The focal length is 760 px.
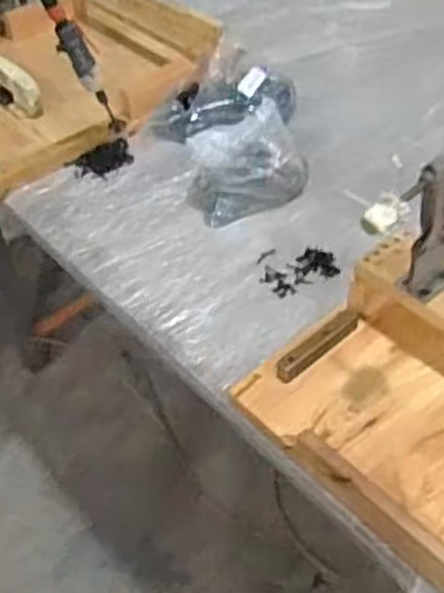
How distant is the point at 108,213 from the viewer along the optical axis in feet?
4.215

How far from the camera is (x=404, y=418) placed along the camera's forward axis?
910mm

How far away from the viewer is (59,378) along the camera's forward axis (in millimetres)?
1990

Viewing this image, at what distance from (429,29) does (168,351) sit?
3.531 ft

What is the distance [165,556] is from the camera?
1563mm

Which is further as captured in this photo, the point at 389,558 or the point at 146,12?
the point at 146,12

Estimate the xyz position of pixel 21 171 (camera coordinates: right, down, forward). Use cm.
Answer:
(-36.6, -23.0, 136.0)

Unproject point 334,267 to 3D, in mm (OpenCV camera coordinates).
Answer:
(169, -46, 1141)

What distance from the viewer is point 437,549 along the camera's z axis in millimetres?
789

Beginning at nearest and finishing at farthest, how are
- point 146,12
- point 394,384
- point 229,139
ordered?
point 394,384 < point 229,139 < point 146,12

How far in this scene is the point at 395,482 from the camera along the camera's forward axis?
85.7 cm

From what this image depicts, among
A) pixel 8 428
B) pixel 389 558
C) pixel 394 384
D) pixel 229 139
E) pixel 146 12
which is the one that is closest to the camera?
pixel 389 558

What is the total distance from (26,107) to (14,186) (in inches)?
8.27

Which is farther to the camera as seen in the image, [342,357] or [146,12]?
[146,12]

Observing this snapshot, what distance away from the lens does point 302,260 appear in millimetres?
1149

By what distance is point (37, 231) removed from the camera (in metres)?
1.244

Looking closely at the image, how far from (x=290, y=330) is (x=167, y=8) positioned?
36.39 inches

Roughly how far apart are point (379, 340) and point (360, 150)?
0.463 metres

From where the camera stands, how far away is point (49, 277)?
6.798 ft

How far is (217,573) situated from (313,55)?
110.3 cm

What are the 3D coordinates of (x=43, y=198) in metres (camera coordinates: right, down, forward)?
(-0.314, -0.175, 1.319)

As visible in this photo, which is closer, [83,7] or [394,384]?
[394,384]

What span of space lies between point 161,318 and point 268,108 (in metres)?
0.418
